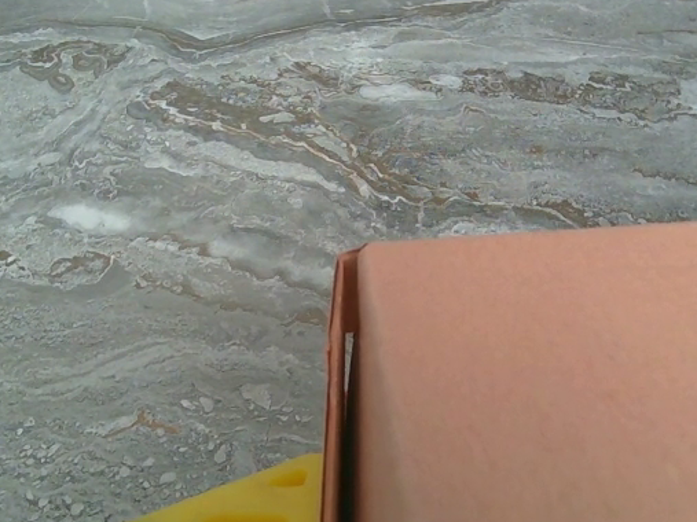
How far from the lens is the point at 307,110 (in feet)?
0.869

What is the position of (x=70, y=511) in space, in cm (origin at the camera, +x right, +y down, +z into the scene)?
(-7.6, 6.8, 14.2)

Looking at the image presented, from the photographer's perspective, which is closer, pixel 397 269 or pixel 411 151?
pixel 397 269

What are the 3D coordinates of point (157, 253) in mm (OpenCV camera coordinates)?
(-72, -3, 202)

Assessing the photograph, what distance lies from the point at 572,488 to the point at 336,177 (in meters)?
0.199

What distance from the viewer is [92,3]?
0.322 m

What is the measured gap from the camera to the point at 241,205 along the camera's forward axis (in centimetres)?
22.1

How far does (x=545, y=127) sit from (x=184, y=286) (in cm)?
18.7

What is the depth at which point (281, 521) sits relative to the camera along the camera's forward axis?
6.7cm

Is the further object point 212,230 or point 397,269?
point 212,230

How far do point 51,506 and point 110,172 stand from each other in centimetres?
13.7

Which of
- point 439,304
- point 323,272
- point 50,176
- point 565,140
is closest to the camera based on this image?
point 439,304

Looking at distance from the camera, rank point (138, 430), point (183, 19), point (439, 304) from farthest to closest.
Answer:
point (183, 19), point (138, 430), point (439, 304)

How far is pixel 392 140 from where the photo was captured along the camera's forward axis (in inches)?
9.97

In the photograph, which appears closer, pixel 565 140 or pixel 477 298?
pixel 477 298

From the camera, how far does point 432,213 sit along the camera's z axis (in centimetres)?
22.3

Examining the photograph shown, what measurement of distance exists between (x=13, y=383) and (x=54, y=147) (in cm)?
11.7

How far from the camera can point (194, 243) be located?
0.206 m

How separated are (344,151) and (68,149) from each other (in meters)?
0.122

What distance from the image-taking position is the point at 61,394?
0.163m

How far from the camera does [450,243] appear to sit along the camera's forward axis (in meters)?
0.067

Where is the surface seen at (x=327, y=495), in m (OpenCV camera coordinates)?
(-0.003, 0.031, 0.069)

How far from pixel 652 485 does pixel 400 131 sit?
0.228 meters
